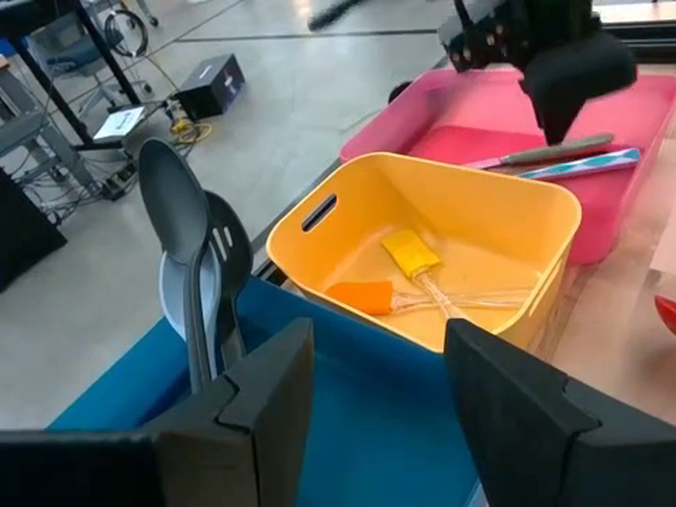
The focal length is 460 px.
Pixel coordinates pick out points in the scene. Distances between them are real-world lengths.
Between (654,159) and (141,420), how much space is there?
1.603ft

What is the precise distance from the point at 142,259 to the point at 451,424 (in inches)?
82.33

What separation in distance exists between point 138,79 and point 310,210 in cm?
372.7

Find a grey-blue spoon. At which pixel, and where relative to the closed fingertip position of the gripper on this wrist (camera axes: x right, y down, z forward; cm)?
[190, 313], offset (-11.3, 2.1, 20.7)

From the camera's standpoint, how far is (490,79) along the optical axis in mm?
494

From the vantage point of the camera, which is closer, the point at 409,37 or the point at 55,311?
the point at 55,311

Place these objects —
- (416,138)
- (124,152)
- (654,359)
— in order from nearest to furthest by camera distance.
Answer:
1. (654,359)
2. (416,138)
3. (124,152)

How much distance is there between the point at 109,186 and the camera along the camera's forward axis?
265.1 centimetres

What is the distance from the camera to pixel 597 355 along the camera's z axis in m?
0.299

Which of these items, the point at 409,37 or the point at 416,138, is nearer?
the point at 416,138

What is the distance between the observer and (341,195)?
408mm

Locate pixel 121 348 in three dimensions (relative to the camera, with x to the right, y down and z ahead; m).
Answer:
(-0.833, 0.366, 1.748)

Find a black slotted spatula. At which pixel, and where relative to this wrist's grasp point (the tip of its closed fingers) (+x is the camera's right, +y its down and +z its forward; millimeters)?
[227,252], offset (-95, -21, 242)

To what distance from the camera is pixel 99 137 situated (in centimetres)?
302.1

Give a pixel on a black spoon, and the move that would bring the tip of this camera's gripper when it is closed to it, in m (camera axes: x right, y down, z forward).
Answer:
(178, 231), offset (-0.129, -0.036, 0.230)

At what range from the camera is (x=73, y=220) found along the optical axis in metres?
2.597

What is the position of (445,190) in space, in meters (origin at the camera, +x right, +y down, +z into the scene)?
(0.089, -0.052, 0.377)

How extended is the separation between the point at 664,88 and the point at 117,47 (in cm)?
361.1

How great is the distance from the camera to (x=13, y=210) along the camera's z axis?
2.226m

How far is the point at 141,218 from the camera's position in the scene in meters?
2.404
